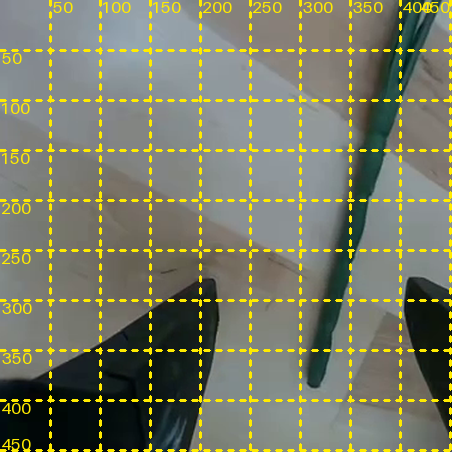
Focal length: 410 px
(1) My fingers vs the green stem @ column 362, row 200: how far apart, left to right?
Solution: right 1.5 cm
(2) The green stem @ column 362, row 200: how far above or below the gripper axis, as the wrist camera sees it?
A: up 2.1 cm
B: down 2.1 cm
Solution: A
